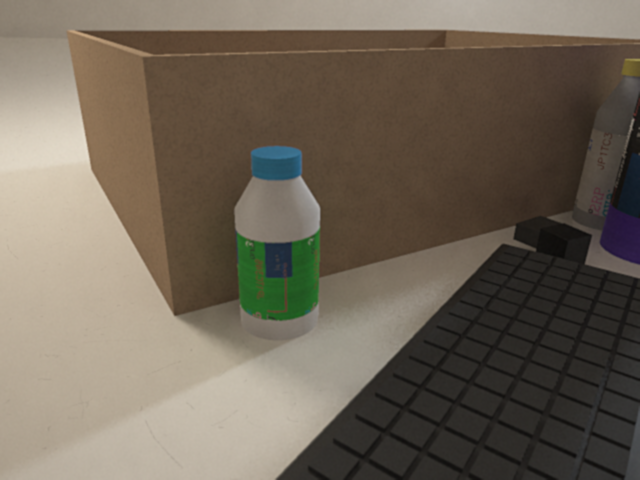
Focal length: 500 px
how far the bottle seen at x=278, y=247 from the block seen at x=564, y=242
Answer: About 25.1 centimeters apart.
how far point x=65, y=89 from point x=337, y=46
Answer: About 89.1 centimeters apart.
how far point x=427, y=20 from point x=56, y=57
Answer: About 234.2 centimeters apart.
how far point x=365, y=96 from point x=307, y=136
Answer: About 5.3 centimeters apart.
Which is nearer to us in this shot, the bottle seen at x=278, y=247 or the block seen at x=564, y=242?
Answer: The bottle is the nearer one.
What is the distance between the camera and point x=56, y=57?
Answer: Its depth is about 217.1 centimeters.
